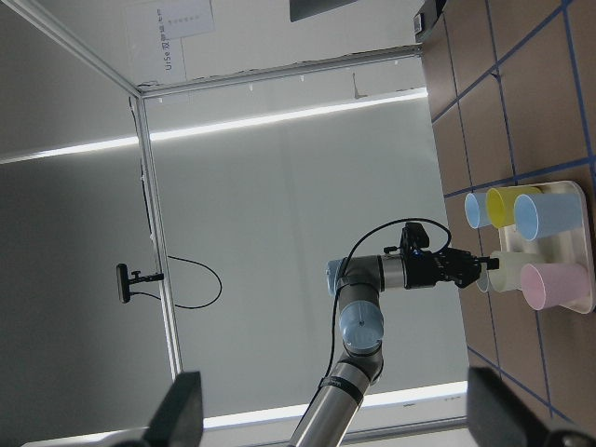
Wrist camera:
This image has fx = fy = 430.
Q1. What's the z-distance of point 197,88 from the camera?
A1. 56.4 inches

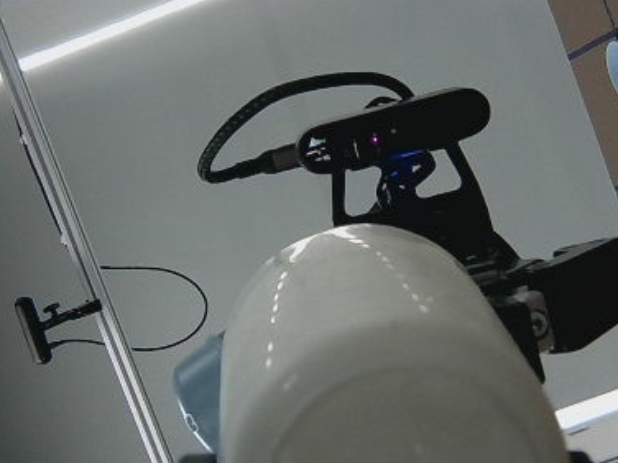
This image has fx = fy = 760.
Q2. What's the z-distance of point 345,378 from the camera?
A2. 5.0 inches

